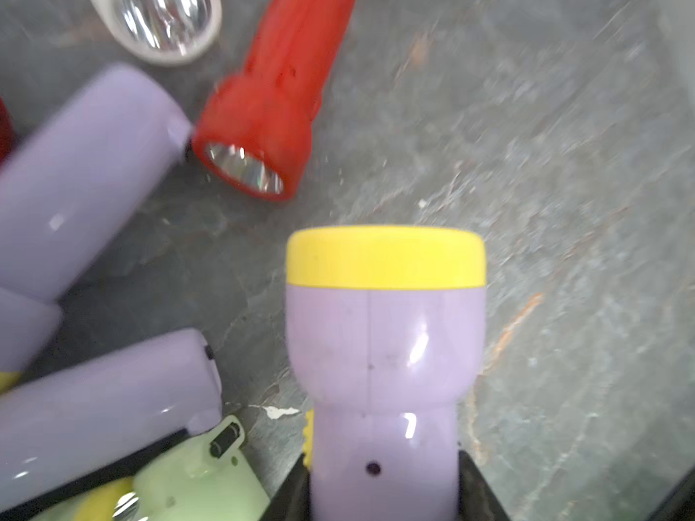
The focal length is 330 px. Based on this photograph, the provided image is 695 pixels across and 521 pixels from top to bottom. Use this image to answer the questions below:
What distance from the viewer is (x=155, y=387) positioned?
128mm

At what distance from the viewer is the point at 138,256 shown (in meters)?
0.163

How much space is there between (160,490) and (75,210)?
9.9 centimetres

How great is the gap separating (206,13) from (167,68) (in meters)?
0.032

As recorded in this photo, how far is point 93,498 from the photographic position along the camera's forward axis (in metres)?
0.122

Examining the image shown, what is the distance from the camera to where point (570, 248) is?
0.713 feet

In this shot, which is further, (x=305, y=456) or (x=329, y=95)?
(x=329, y=95)

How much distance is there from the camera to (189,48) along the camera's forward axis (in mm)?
177

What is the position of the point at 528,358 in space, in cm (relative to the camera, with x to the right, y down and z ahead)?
(11.8, 6.0, 19.8)

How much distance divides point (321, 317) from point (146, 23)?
0.160m

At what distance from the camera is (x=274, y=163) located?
0.143 m

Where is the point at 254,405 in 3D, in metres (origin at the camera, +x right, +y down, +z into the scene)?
(-0.044, 0.066, 0.163)

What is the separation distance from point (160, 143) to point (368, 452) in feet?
0.457

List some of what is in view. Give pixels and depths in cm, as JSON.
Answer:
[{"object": "lilac flashlight", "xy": [385, 360], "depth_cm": 6.4}]

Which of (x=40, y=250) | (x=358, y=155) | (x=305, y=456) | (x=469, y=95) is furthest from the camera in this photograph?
(x=469, y=95)

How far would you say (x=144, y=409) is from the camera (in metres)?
0.127

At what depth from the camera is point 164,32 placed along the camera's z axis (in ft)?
0.543

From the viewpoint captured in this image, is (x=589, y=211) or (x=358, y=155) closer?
(x=358, y=155)
